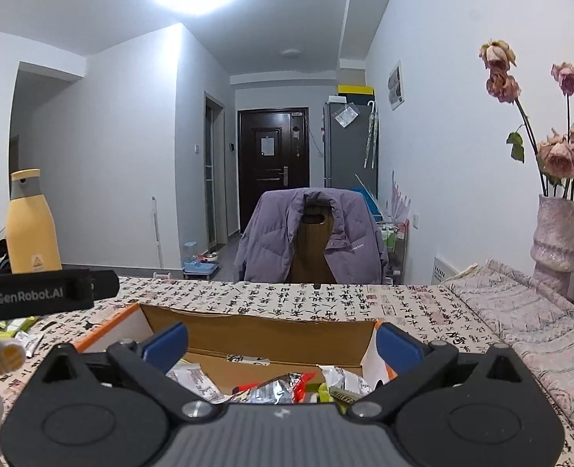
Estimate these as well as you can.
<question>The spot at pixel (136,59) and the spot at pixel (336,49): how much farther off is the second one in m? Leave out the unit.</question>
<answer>0.8</answer>
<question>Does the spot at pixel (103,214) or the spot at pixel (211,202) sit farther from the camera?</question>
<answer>spot at pixel (211,202)</answer>
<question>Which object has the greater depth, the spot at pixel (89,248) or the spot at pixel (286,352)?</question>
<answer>spot at pixel (89,248)</answer>
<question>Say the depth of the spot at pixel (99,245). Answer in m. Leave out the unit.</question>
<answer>2.8</answer>
